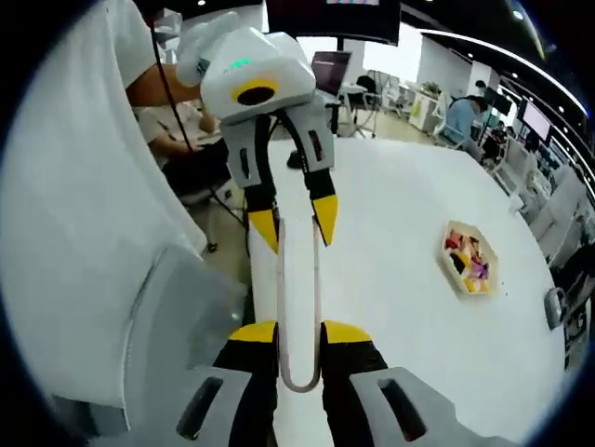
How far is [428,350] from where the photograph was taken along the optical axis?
0.810 feet

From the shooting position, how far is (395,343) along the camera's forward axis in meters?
0.282

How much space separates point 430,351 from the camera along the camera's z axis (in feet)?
0.796

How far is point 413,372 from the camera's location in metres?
0.216

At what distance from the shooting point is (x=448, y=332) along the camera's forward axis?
265 millimetres

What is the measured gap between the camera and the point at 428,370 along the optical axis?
0.690 ft

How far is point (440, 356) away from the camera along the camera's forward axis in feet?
0.743

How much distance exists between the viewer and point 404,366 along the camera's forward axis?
23.2 cm

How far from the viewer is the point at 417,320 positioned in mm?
317
